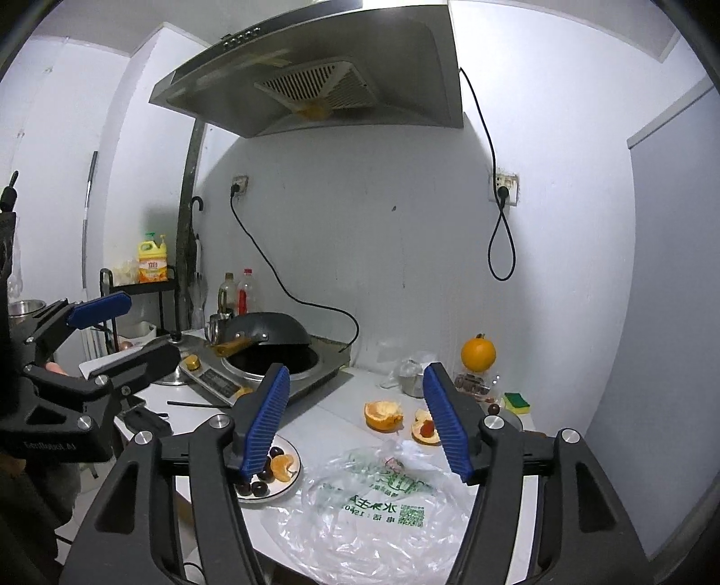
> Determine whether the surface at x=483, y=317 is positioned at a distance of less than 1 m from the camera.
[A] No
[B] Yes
B
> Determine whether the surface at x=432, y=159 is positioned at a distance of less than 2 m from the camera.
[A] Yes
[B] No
A
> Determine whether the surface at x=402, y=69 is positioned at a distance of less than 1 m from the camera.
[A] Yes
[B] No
A
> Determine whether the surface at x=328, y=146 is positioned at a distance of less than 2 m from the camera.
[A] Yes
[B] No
A
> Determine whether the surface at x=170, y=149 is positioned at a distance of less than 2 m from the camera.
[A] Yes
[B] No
A
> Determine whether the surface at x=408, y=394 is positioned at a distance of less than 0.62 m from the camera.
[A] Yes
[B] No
B
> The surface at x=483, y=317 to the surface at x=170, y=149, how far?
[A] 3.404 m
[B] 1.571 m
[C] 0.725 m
B
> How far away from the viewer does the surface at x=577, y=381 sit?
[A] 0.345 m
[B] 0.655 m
B
